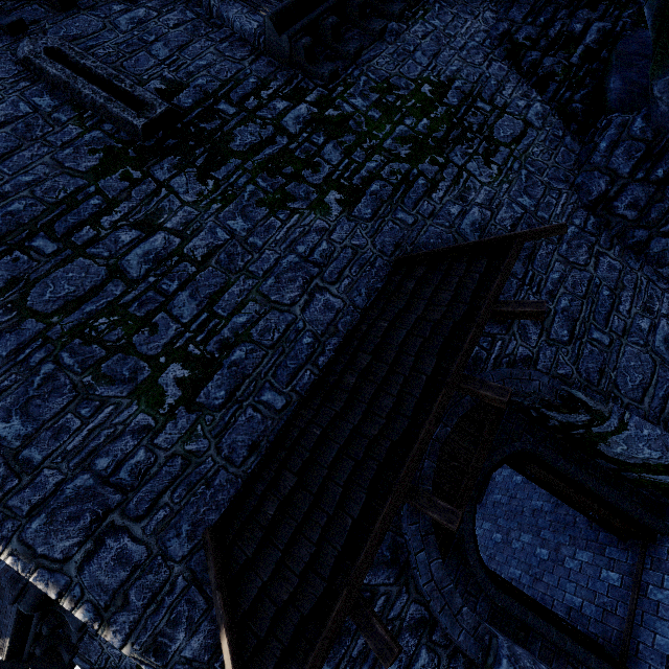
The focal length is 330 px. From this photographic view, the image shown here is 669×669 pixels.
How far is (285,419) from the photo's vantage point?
4008 mm

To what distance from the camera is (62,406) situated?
3.70 m

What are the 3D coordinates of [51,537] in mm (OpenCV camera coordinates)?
(-2775, 1996, 3283)

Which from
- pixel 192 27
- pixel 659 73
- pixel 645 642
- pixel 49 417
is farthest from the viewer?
pixel 192 27

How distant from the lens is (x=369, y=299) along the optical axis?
475 cm

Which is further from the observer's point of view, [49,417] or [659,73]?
[659,73]

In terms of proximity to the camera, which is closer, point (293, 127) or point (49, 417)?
point (49, 417)

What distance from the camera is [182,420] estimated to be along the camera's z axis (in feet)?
12.6

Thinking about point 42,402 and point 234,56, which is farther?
point 234,56

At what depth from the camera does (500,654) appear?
11.0 ft

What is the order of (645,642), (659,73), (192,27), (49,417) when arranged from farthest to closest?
(192,27) → (659,73) → (645,642) → (49,417)

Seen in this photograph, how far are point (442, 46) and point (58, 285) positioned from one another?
28.2ft

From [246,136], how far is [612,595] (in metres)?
9.22

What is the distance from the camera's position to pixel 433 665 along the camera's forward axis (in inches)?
133

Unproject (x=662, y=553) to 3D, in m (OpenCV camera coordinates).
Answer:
(4.76, 3.18, 4.86)

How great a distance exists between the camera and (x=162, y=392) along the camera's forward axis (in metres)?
3.91

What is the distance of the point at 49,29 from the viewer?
18.5 feet

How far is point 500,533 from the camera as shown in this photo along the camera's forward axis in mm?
8039

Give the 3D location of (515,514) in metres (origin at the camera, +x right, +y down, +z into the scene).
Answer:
(4.31, 4.28, 7.94)

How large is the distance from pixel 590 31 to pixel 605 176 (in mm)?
4101

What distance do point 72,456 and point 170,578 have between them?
1.63 metres

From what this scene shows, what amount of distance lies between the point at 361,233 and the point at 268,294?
1.75 m

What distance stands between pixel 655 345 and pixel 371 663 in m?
5.91
